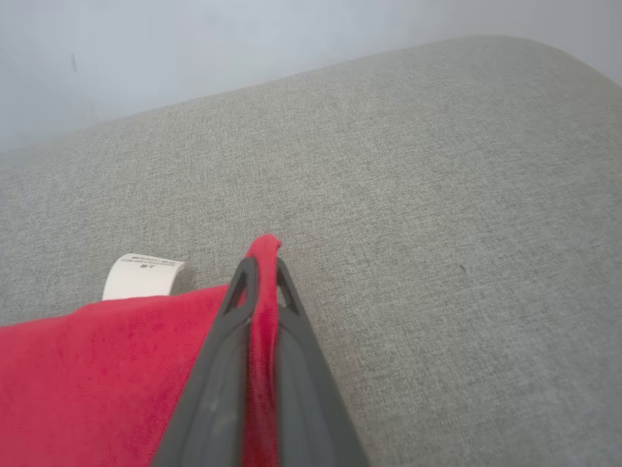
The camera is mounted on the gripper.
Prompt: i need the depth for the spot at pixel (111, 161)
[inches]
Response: That's 7.0 in.

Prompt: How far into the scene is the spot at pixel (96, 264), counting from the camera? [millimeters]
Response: It's about 131 mm away.

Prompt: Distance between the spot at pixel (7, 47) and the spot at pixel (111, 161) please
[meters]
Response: It comes to 0.258 m.

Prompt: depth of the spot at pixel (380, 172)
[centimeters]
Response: The depth is 17.0 cm.

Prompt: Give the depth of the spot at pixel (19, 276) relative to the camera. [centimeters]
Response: Roughly 12.7 cm.

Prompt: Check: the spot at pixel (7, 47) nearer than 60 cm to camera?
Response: Yep

